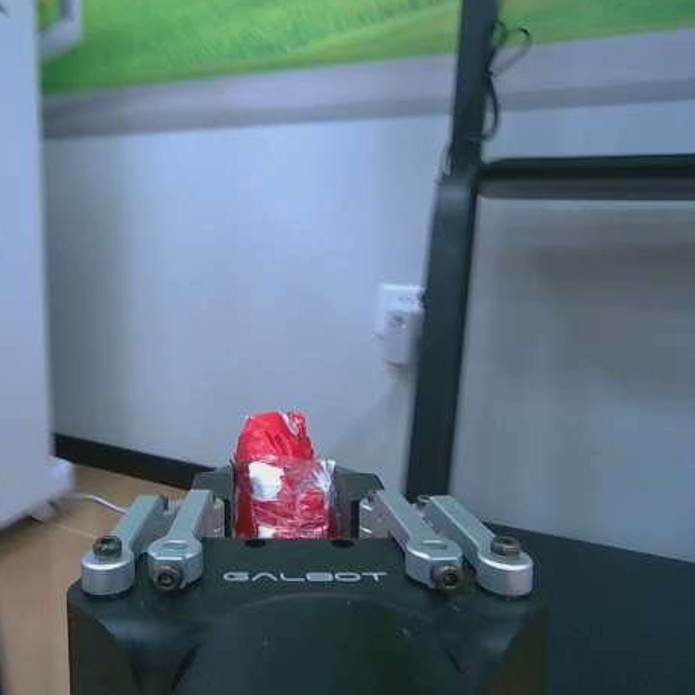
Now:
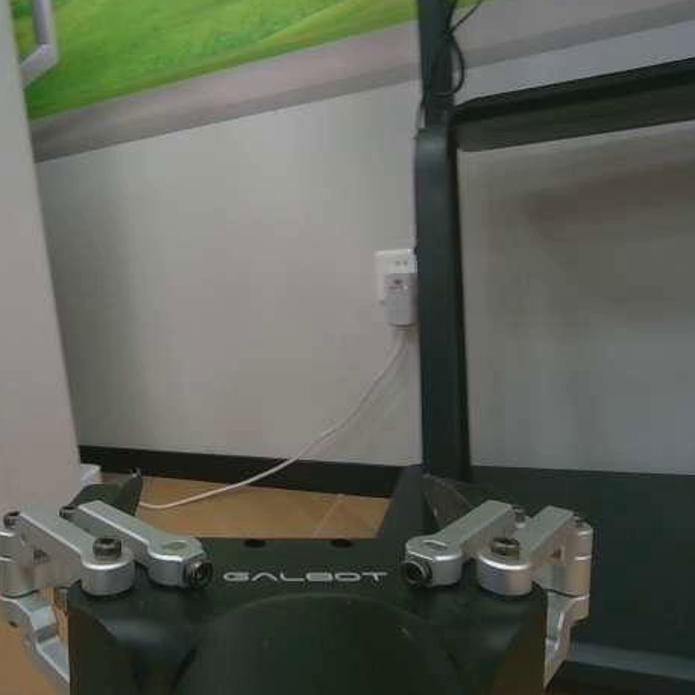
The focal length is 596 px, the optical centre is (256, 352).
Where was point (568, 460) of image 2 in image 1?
[546, 523]
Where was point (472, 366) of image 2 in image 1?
[463, 415]
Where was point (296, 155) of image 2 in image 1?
[313, 173]
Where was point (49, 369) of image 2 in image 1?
[31, 361]
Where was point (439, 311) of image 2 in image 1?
[438, 368]
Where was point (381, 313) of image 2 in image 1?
[378, 348]
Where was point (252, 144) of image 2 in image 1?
[270, 156]
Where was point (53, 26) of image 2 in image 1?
[81, 2]
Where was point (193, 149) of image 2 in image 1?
[209, 151]
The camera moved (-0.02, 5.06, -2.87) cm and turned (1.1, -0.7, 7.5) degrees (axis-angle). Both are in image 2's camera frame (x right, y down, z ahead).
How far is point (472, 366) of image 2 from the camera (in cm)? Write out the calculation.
Same point in image 1: (463, 415)
Lens distortion: small
With the camera's turn undone = (463, 415) rotated by (-1.1, 0.7, -7.5) degrees = (479, 399)
Disparity in y = 399 − 366 = 33 px
Pixels from centre = 399 − 352 = 47 px
Depth = (focal length × move down − pixels from centre × move ahead) / disparity = (596 × 5.06 − 47 × (-2.87)) / 33 = (3015.76 − (-134.89)) / 33 = 3150.65 / 33 = 95.5 cm
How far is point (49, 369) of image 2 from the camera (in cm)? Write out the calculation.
Same point in image 1: (31, 361)
Lens distortion: small
With the camera's turn undone = (31, 361) rotated by (-1.1, 0.7, -7.5) degrees = (43, 401)
Disparity in y = 401 − 369 = 32 px
Pixels from centre = 401 − 352 = 49 px
Depth = (focal length × move down − pixels from centre × move ahead) / disparity = (596 × 5.06 − 49 × (-2.87)) / 32 = (3015.76 − (-140.63)) / 32 = 3156.39 / 32 = 98.6 cm
